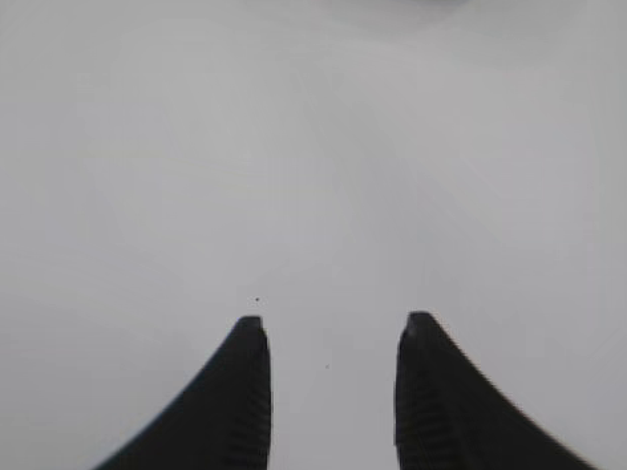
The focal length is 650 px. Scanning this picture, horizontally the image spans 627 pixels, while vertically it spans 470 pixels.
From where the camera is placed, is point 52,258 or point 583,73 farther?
point 52,258

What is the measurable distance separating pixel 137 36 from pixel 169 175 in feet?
0.28

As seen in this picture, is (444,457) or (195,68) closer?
(444,457)

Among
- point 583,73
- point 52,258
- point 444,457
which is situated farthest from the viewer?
point 52,258

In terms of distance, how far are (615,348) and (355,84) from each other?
205 millimetres

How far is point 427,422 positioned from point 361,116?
295 mm

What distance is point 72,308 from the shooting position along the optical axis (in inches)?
15.14

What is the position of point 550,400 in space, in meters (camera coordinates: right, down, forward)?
(0.129, 0.089, 0.358)

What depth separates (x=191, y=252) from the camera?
1.243ft

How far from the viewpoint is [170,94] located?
0.38m

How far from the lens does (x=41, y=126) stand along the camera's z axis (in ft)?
1.28

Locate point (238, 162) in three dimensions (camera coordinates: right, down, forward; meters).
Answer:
(-0.043, -0.042, 0.377)

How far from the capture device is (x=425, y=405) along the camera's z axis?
93mm

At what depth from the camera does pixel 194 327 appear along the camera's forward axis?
377 mm

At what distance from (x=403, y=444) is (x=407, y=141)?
0.27 metres

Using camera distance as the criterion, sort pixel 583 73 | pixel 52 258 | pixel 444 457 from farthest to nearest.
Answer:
pixel 52 258 > pixel 583 73 > pixel 444 457

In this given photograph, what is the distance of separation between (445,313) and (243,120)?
0.16m

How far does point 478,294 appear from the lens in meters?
0.36

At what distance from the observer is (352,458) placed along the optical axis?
36.7 cm

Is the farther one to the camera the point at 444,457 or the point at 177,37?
the point at 177,37

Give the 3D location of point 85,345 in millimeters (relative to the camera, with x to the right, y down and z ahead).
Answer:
(-130, 63, 383)

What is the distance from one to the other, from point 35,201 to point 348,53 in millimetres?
202

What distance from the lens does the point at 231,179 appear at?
1.239ft
